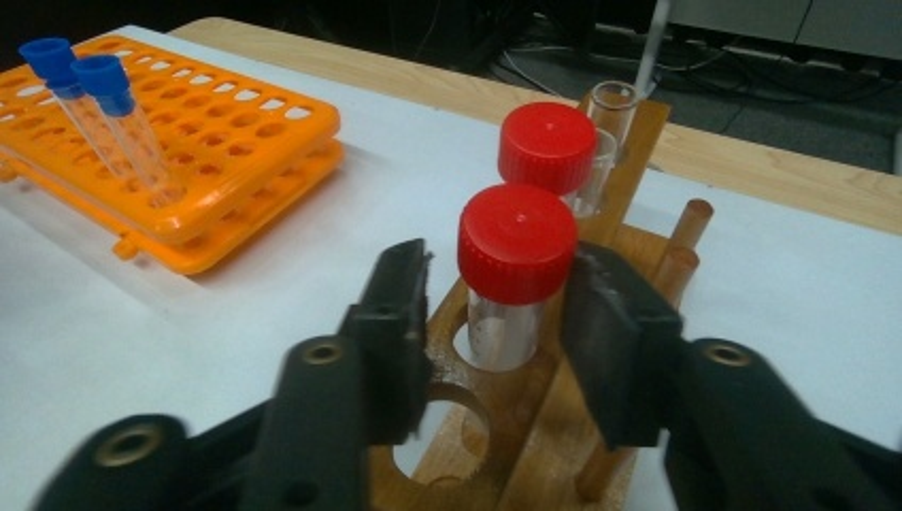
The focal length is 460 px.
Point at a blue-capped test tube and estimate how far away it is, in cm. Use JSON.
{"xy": [98, 69], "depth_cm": 17.6}
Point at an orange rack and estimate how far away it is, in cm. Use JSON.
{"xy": [252, 150], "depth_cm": 25.1}
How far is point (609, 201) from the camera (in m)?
0.15
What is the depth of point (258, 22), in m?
1.40
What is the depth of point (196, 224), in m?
0.22
